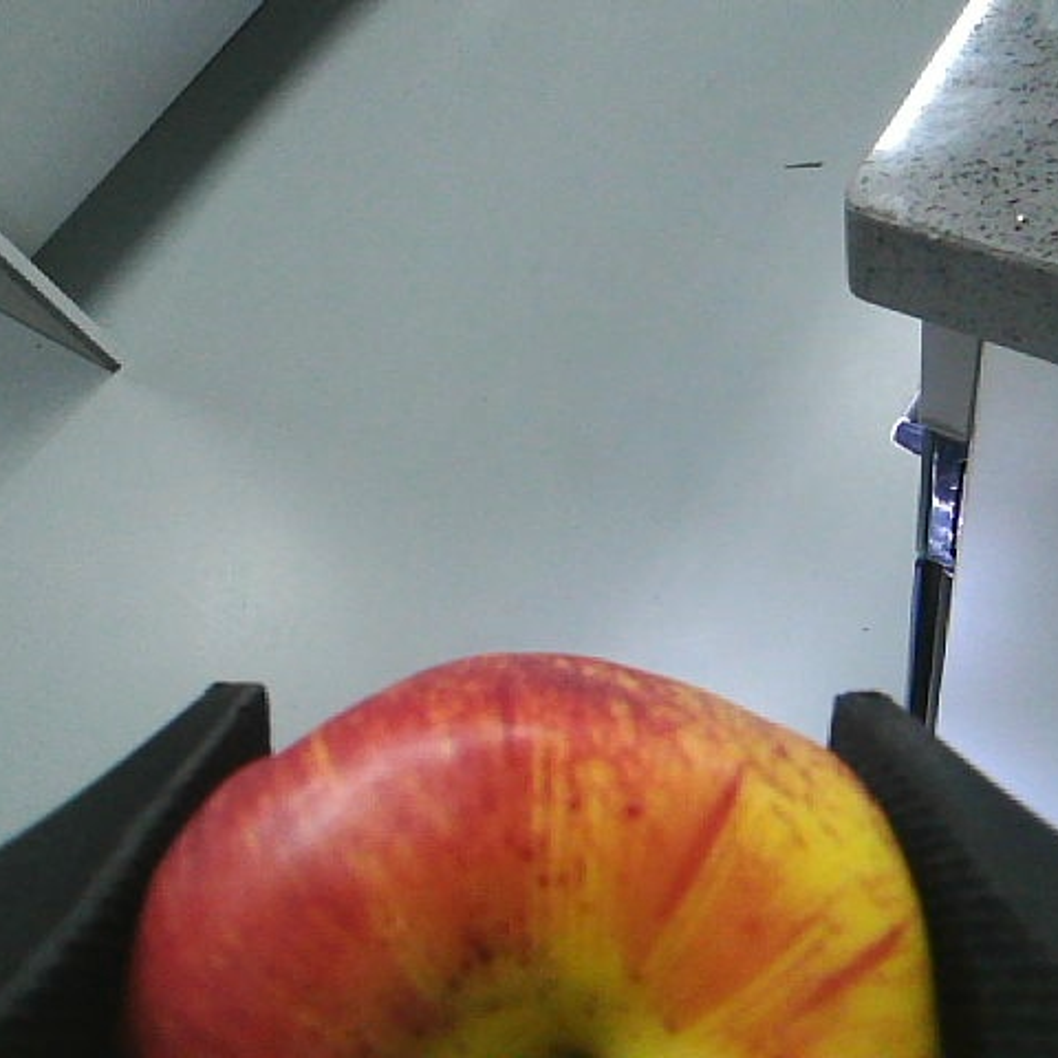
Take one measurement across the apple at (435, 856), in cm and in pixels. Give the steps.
Real span ≈ 5.8 cm
Endpoints: (166, 856), (900, 856)
Span in pixels = 900 - 166 = 734 px
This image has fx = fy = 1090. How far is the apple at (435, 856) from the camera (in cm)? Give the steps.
Distance = focal length × real span / span in pixels = 1090 × 5.8 / 734 = 8.6 cm
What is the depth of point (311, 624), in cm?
124.8
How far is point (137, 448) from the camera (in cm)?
144.0
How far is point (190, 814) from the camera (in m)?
0.091
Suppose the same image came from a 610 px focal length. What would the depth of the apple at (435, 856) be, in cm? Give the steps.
Distance = focal length × real span / span in pixels = 610 × 5.8 / 734 = 4.8 cm
